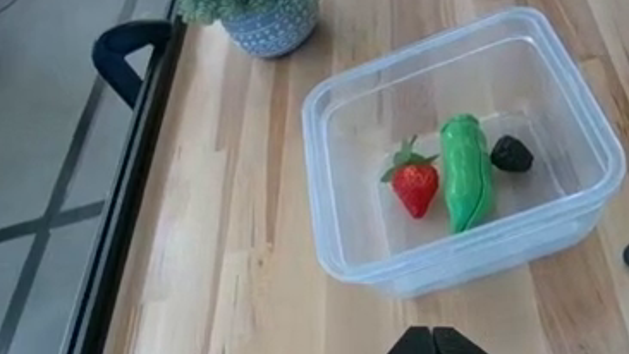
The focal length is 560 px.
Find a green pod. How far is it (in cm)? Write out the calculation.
Pixel: (466, 165)
Endpoints: (444, 175), (490, 169)
Apparent span = √((490 − 444)² + (175 − 169)²) = 46 px
Actual span ≈ 2.9 cm
Depth = focal length × actual span / apparent span = 560 × 2.9 / 46 = 35.3 cm
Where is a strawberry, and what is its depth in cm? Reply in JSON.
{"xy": [413, 176], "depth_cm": 36.6}
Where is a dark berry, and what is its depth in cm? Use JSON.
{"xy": [512, 158], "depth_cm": 36.0}
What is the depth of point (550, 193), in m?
0.352
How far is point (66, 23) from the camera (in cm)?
312.4
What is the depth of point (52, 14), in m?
3.244
